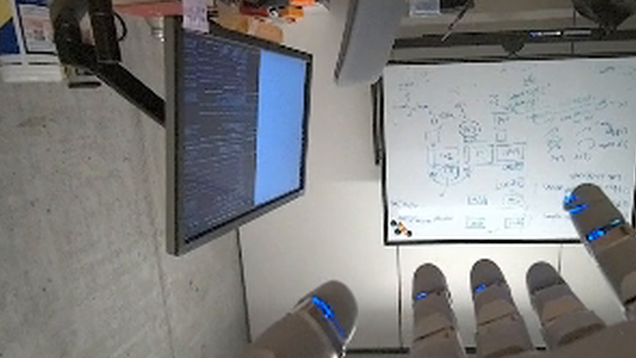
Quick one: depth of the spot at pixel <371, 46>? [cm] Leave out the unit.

175.0

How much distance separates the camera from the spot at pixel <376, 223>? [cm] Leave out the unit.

252.4

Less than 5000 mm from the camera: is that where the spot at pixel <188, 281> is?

Yep

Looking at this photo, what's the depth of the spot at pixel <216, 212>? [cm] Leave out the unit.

100.3

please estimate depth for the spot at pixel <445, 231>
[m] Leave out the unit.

2.201

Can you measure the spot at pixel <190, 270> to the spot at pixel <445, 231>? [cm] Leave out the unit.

116.7

